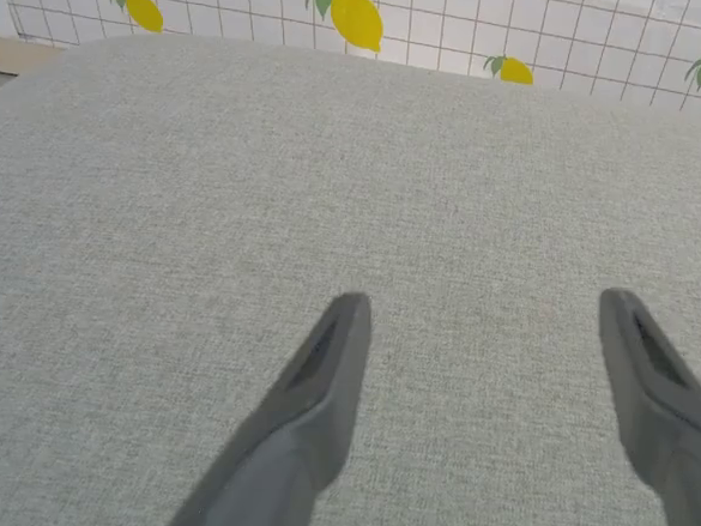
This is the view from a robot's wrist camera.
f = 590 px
Does point column 410, row 252 appear deeper in the image than point column 217, row 485? (Y/N)
Answer:
Y
Hey, which is nearer the camera, point column 54, row 2 or point column 125, row 303?
Answer:
point column 125, row 303
checking depth order, point column 599, row 445 or point column 136, row 288 nearer the camera?
Answer:
point column 599, row 445
